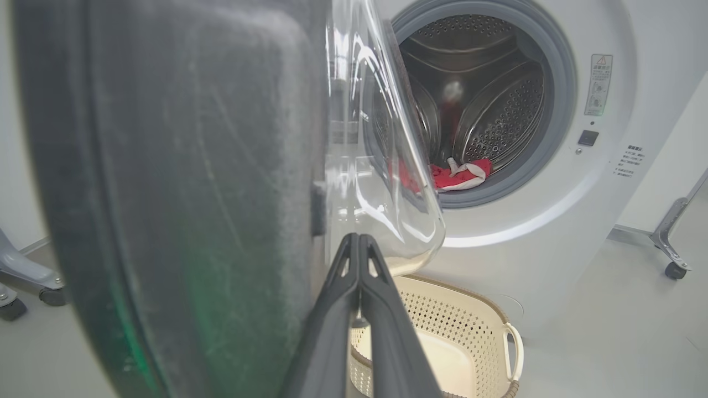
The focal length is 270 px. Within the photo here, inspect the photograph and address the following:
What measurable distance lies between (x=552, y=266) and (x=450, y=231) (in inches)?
6.52

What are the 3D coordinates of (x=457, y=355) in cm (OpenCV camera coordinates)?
(19.2, 29.7, 49.6)

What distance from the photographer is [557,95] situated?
332 mm

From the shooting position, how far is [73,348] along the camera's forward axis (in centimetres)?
45.2

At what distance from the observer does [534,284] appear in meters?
0.454

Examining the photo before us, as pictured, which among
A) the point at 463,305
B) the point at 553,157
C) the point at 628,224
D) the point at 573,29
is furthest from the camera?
the point at 628,224

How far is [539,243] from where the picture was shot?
1.372 ft

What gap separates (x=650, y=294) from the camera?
2.256 ft

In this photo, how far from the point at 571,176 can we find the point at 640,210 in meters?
0.773

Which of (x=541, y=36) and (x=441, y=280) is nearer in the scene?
(x=541, y=36)

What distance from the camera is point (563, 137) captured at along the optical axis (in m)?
0.356

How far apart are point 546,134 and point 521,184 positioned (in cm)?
7.9

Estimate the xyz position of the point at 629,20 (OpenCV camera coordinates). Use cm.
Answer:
(29.7, -18.7, 27.0)

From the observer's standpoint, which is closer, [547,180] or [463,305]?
[547,180]

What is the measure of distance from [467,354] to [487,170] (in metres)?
0.335

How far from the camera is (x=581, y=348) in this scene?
1.774 ft

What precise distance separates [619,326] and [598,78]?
2.016 ft

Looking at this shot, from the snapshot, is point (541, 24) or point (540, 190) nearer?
point (541, 24)

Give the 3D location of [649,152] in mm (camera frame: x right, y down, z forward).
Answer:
(370, -53, 320)

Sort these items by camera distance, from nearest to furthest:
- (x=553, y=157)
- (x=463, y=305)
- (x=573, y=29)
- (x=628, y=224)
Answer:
(x=573, y=29) < (x=553, y=157) < (x=463, y=305) < (x=628, y=224)

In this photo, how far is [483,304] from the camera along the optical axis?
46.6 centimetres

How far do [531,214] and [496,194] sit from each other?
59 millimetres

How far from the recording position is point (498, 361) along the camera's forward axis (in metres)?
0.416
